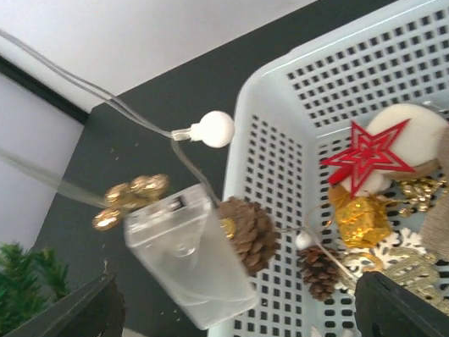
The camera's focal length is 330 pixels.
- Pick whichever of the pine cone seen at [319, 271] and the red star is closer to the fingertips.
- The pine cone
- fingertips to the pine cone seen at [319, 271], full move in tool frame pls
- Right by 7.2 cm, down by 12.9 cm, forward by 15.2 cm
